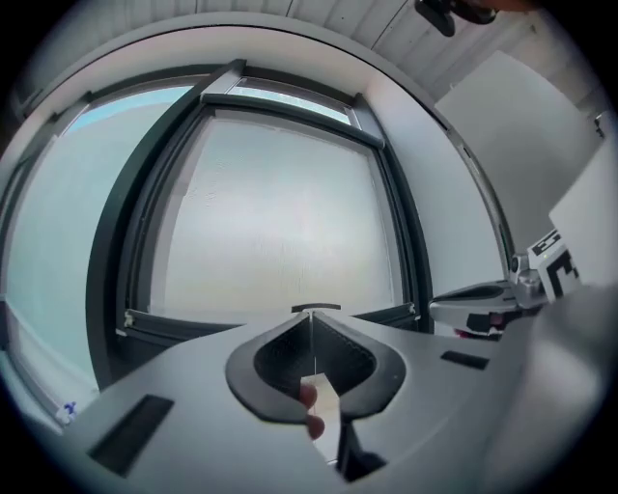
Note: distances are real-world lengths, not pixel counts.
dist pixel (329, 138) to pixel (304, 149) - 154 mm
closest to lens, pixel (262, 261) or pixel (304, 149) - pixel (262, 261)
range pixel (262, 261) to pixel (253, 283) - 59 mm
